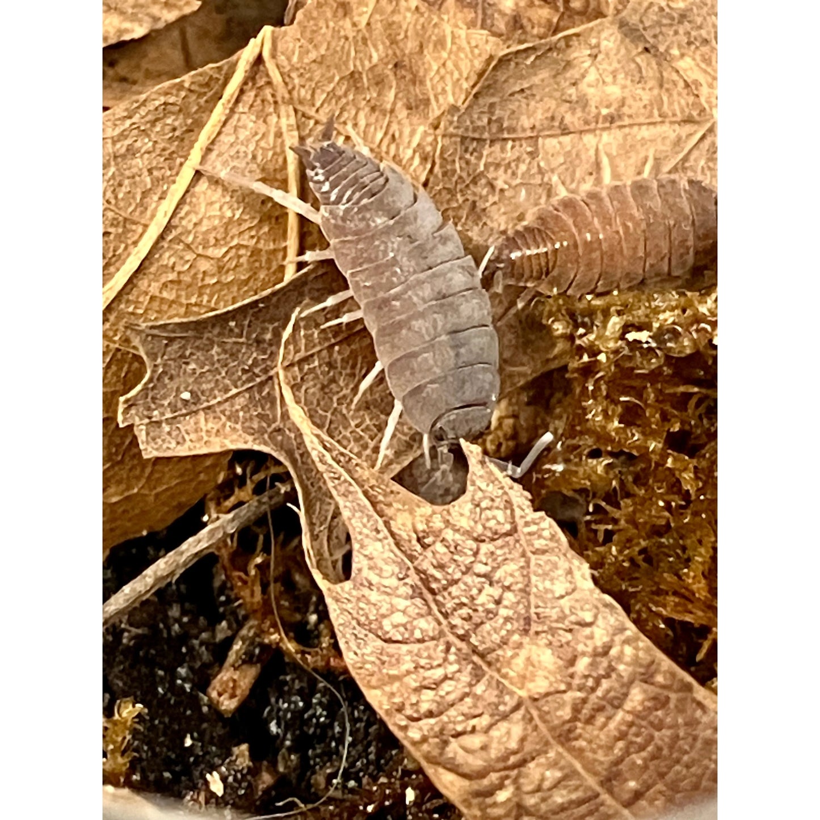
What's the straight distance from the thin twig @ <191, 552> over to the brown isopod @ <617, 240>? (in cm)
1.8cm
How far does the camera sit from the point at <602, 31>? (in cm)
5.1cm
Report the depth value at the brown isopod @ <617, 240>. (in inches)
2.0in
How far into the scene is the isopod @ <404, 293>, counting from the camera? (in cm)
5.0cm
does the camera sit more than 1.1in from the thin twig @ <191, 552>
yes
